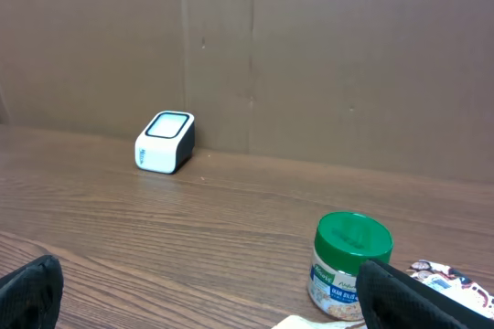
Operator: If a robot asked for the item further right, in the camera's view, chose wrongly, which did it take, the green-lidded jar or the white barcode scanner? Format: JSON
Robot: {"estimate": "the white barcode scanner"}
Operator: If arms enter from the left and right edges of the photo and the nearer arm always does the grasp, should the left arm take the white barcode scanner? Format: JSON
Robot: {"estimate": "yes"}
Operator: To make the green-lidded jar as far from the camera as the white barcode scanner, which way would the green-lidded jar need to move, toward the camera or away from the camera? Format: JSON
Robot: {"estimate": "away from the camera"}
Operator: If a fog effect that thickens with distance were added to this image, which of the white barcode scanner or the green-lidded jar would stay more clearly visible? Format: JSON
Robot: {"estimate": "the green-lidded jar"}
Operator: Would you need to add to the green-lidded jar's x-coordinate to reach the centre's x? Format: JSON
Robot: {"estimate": "no"}
